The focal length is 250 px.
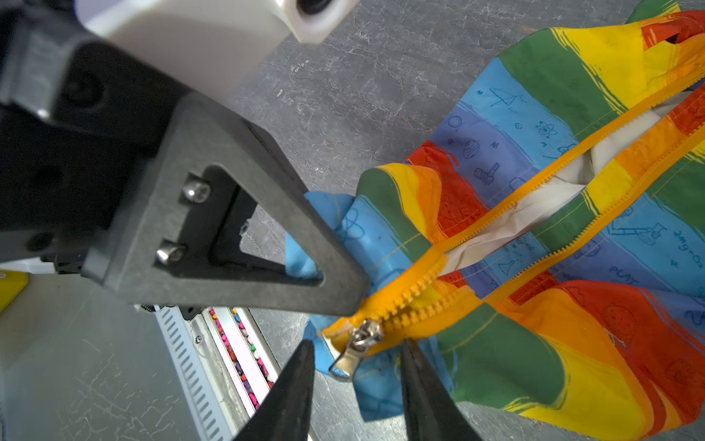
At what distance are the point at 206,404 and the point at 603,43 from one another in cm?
58.1

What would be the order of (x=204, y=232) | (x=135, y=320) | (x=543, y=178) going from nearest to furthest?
(x=204, y=232), (x=543, y=178), (x=135, y=320)

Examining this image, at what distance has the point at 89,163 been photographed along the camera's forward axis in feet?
0.212

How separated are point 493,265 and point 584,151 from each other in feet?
0.419

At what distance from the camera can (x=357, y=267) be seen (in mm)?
85

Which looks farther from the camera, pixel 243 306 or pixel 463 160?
pixel 463 160

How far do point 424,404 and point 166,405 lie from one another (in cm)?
44.5

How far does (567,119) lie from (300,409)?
311 mm

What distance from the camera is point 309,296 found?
84 millimetres

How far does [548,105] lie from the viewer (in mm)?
249

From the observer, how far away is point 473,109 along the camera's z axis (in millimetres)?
266

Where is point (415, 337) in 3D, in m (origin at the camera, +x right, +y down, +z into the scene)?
(0.022, 0.045, 0.094)

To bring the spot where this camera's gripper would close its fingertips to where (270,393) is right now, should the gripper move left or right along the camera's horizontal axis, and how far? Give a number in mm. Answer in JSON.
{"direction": "left", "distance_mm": 22}

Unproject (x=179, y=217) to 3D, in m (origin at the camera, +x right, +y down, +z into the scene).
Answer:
(-0.054, 0.001, 0.076)

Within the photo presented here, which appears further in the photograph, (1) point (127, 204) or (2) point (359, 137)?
(2) point (359, 137)

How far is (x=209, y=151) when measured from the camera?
0.073 metres

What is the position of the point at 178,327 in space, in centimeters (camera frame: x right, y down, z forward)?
(-26.5, 16.0, 36.7)

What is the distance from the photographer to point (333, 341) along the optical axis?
0.301ft

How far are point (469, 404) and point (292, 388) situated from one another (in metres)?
0.256

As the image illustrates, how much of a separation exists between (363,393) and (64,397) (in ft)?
1.991

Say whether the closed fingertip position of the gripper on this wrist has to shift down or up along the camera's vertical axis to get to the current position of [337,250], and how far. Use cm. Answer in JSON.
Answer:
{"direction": "up", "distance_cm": 3.9}

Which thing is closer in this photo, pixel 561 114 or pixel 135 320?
pixel 561 114

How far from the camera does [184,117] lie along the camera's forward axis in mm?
70

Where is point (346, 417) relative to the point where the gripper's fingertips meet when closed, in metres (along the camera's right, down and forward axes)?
(-0.010, 0.163, 0.182)

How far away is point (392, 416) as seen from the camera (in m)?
0.088

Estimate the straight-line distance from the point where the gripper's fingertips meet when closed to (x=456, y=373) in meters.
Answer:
0.041

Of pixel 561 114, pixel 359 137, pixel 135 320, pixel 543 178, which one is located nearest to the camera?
pixel 543 178
